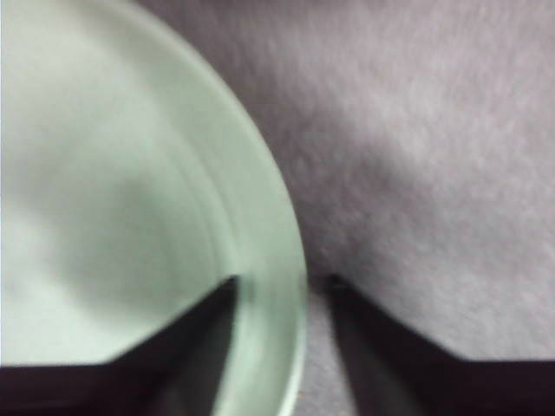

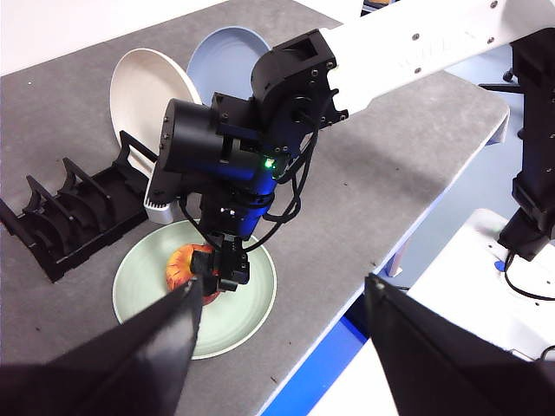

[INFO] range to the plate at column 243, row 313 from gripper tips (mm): 385
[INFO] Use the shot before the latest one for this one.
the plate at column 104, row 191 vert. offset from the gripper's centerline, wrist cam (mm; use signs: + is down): -27
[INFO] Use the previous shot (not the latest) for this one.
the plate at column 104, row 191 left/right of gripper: left
